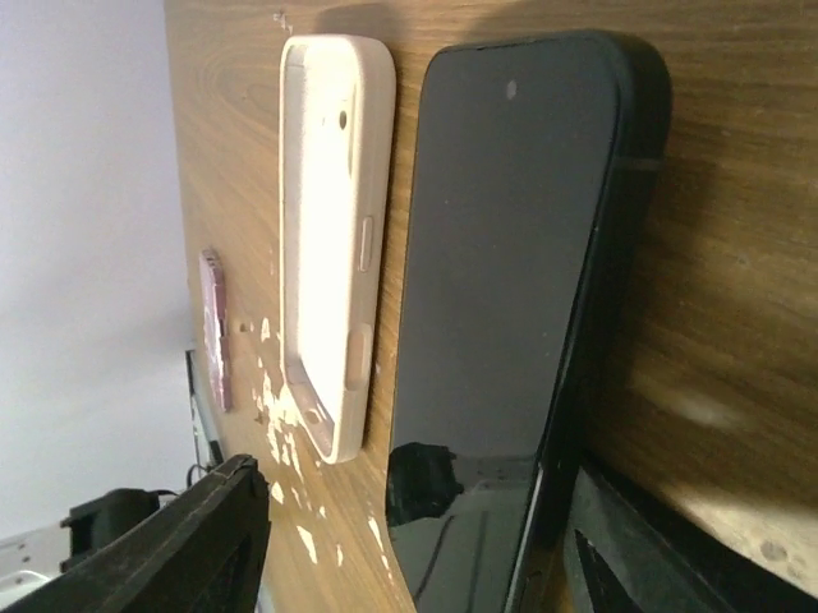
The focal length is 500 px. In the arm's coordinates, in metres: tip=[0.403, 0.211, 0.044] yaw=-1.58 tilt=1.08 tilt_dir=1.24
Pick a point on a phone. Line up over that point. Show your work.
Phone: at (543, 128)
Spot straight below the gripper: (483, 459)
Gap right in the image ≈ 0.015 m
Gap up in the image ≈ 0.063 m
Image right, in the arm's axes = (cos(yaw), sin(yaw)) = (cos(-1.58), sin(-1.58)) = (-0.009, -1.000)
Image up, in the arm's axes = (-sin(yaw), cos(yaw)) = (1.000, -0.009)
Move = gap right × image right + gap up × image up = 0.015 × (-0.009, -1.000) + 0.063 × (1.000, -0.009) = (0.063, -0.016) m
New position = tip + move = (0.403, 0.211) + (0.063, -0.016) = (0.466, 0.195) m
Length of the move = √(0.063² + (-0.016)²) = 0.065 m
Lined up before moving (within 0.02 m)? 0.065 ≥ 0.02, so no
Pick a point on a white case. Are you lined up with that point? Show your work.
White case: at (336, 118)
Spot straight below the gripper: (483, 459)
Gap right in the image ≈ -0.094 m
Gap up in the image ≈ 0.084 m
Image right, in the arm's axes = (cos(yaw), sin(yaw)) = (cos(-1.58), sin(-1.58)) = (-0.009, -1.000)
Image up, in the arm's axes = (-sin(yaw), cos(yaw)) = (1.000, -0.009)
Move = gap right × image right + gap up × image up = -0.094 × (-0.009, -1.000) + 0.084 × (1.000, -0.009) = (0.085, 0.093) m
New position = tip + move = (0.403, 0.211) + (0.085, 0.093) = (0.488, 0.304) m
Length of the move = √(0.085² + 0.093²) = 0.126 m
Lined up (within 0.02 m)? 0.126 ≥ 0.02, so no
